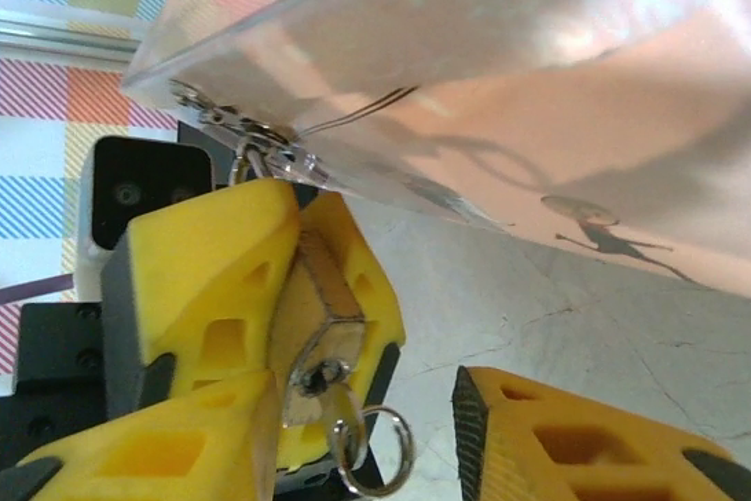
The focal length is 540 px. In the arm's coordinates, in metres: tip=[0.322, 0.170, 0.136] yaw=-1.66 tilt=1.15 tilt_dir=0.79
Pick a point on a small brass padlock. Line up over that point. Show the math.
Small brass padlock: pixel (323, 306)
Going straight down, the gripper lands at: (740, 347)
Offset right in the image: about -0.003 m
Offset up in the image: about 0.016 m
Image right, in the arm's axes = (cos(yaw), sin(yaw)) = (cos(-1.66), sin(-1.66)) = (-0.089, -0.996)
Image up, in the arm's axes = (-sin(yaw), cos(yaw)) = (0.996, -0.089)
Move = offset right * image right + offset up * image up = -0.003 * (-0.089, -0.996) + 0.016 * (0.996, -0.089) = (0.016, 0.002) m
New position = tip + move = (0.322, 0.170) + (0.016, 0.002) = (0.338, 0.172) m
Distance to move = sqrt(0.016^2 + 0.002^2) = 0.016 m
Lined up before moving (within 0.02 m)? 0.016 < 0.02, so yes
